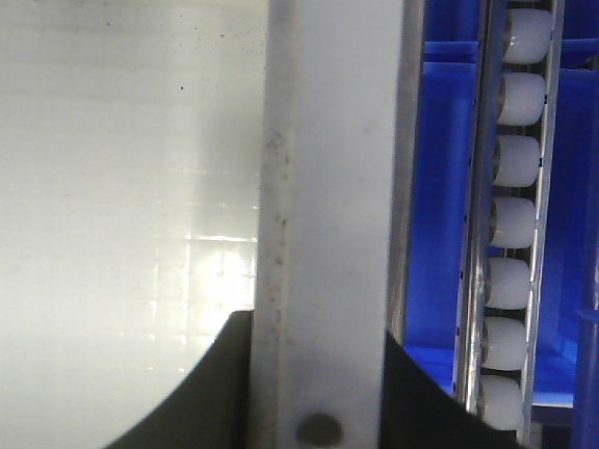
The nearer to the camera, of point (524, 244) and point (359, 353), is point (359, 353).
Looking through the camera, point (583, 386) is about 28.6 cm away.
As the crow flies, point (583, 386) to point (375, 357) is 26.6 cm.
